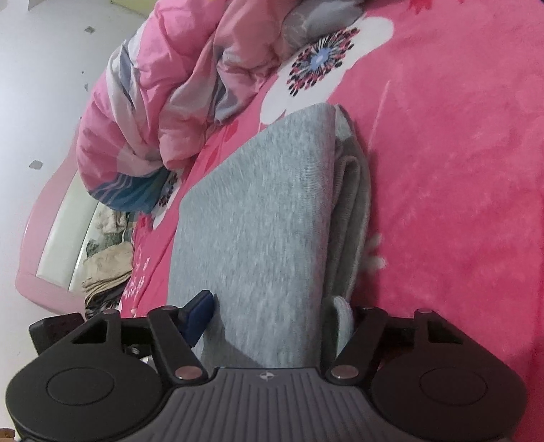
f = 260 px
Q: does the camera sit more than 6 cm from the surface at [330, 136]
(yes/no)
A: yes
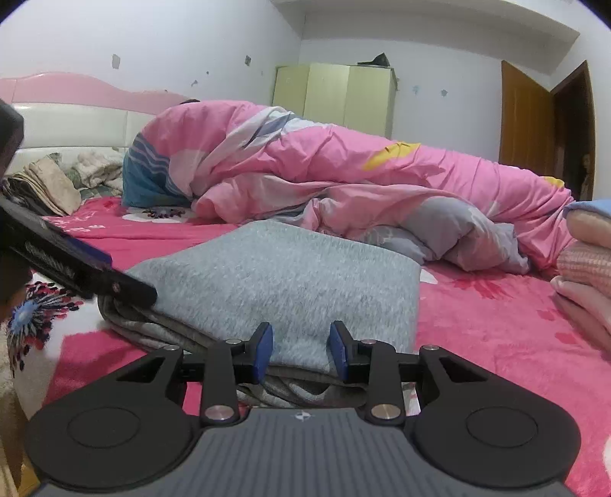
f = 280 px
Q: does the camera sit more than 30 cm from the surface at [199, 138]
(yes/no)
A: yes
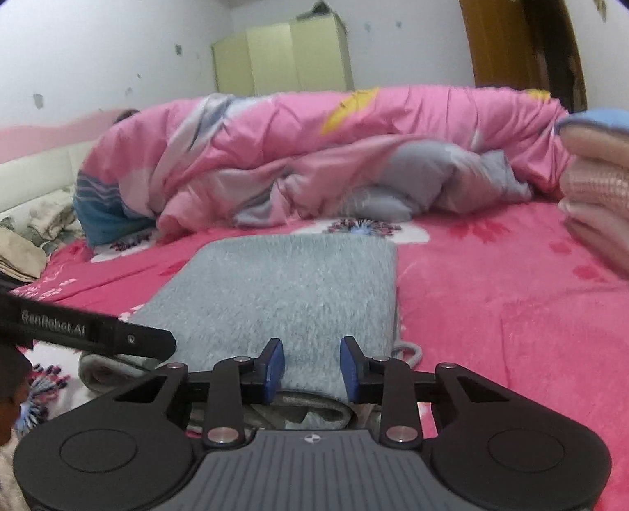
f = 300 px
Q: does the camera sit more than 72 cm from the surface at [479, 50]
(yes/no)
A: yes
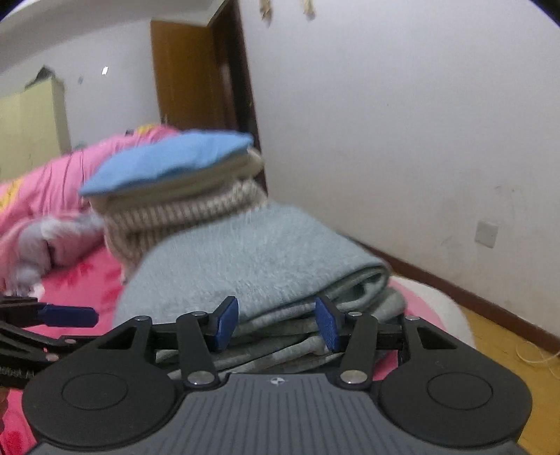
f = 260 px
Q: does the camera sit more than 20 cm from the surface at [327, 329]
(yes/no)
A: no
